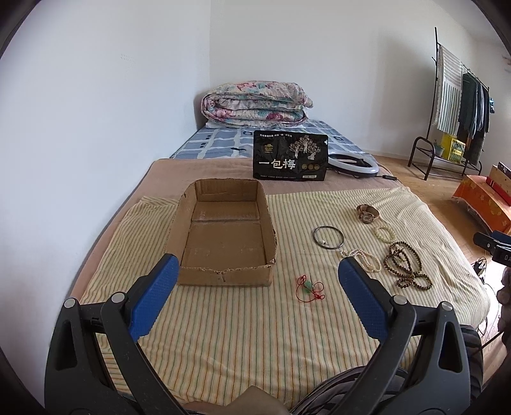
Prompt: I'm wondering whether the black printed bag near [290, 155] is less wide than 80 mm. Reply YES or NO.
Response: NO

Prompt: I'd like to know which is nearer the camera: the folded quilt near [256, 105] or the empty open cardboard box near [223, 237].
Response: The empty open cardboard box

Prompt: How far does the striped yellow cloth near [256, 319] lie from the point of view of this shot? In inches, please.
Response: 10.1 in

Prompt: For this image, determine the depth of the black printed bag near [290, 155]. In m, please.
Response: 0.588 m

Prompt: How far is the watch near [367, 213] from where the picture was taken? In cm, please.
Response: 43.2 cm

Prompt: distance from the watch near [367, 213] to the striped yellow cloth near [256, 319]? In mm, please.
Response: 358 mm

